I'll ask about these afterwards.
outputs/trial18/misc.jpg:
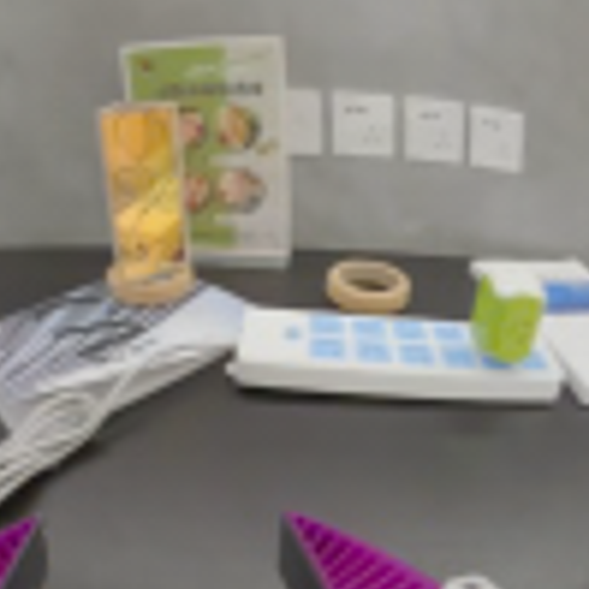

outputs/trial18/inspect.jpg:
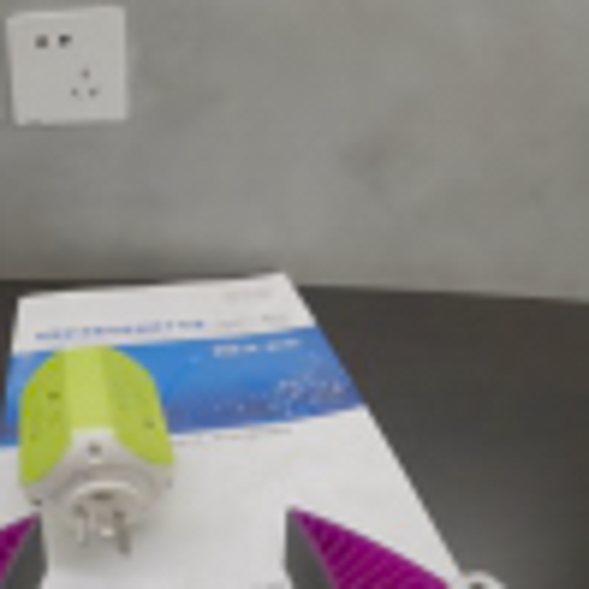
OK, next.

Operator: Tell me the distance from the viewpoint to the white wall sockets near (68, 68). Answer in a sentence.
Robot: The depth of the white wall sockets near (68, 68) is 0.327 m.
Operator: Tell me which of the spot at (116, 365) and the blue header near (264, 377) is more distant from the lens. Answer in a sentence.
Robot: Between the spot at (116, 365) and the blue header near (264, 377), the one lying at greater depth is the blue header near (264, 377).
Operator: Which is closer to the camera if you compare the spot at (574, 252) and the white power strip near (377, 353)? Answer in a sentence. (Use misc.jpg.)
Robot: Between the spot at (574, 252) and the white power strip near (377, 353), the one more in the foreground is the white power strip near (377, 353).
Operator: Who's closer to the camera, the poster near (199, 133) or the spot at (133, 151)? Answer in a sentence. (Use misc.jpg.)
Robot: Between the poster near (199, 133) and the spot at (133, 151), the one closer to the camera is the spot at (133, 151).
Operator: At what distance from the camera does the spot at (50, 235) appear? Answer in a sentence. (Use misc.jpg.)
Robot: The distance from the camera to the spot at (50, 235) is 0.762 m.
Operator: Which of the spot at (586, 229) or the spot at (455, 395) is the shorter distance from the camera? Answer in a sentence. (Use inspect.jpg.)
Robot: Of the two, the spot at (586, 229) and the spot at (455, 395), the one nearest the camera is the spot at (455, 395).
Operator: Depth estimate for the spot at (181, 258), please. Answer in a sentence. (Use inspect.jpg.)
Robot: In camera coordinates, the spot at (181, 258) has a depth of 0.429 m.
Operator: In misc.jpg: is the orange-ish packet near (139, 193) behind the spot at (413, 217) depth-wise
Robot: no
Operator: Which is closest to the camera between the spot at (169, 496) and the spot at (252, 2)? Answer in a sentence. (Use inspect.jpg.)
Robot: When the spot at (169, 496) and the spot at (252, 2) are compared by distance to the camera, the closer is the spot at (169, 496).
